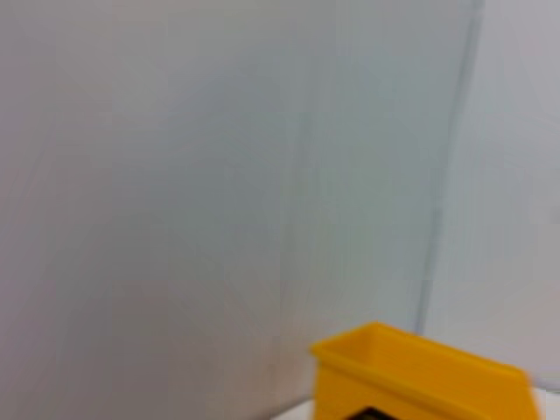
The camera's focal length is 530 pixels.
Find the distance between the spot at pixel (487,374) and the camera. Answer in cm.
Somewhere near 58.6 cm.
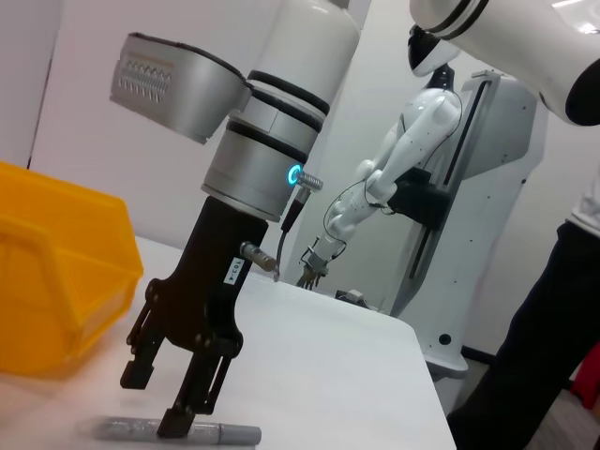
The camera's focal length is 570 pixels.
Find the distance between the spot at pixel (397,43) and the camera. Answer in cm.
Somewhere near 265.1 cm.
